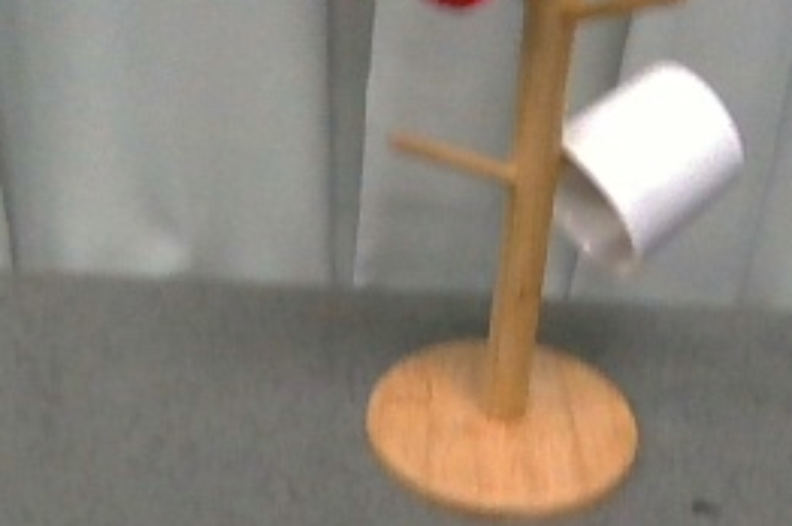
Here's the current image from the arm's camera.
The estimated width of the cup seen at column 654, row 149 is 62 millimeters.
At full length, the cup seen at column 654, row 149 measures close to 89 millimeters.
